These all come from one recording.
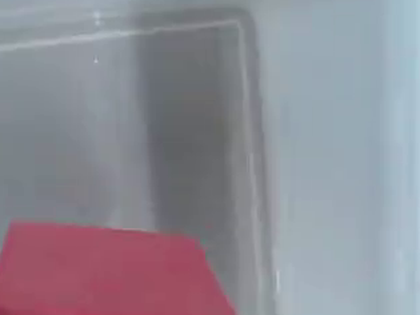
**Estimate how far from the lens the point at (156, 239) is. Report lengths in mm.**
158 mm

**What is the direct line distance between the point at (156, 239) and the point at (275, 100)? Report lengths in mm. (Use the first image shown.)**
79 mm

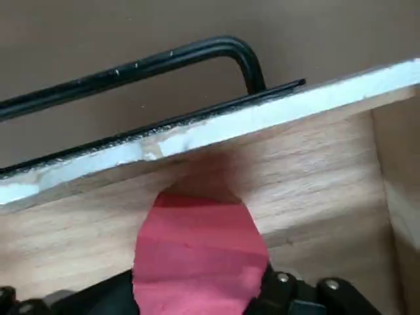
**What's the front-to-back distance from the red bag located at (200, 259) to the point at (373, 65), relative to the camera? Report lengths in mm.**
161 mm

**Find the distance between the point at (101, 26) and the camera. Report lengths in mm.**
249 mm

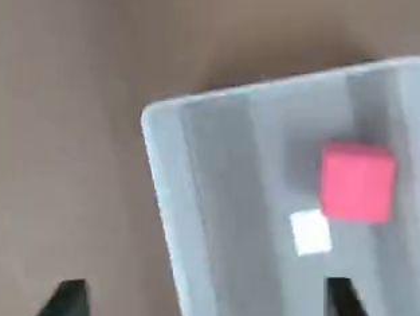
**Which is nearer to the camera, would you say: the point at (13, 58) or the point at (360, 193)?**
The point at (360, 193)

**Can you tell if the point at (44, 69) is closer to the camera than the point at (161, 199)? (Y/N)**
N

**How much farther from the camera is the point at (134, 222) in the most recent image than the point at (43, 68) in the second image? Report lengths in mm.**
309 mm

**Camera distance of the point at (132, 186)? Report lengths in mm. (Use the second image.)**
169 mm

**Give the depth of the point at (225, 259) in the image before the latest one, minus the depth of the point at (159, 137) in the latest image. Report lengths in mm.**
-353 mm

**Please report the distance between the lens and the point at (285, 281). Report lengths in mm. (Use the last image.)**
553 mm

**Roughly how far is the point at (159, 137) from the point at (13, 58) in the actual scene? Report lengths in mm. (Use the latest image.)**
197 mm

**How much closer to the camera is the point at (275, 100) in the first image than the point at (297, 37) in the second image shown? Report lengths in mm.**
55 mm

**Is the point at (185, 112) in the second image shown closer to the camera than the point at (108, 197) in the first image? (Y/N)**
N

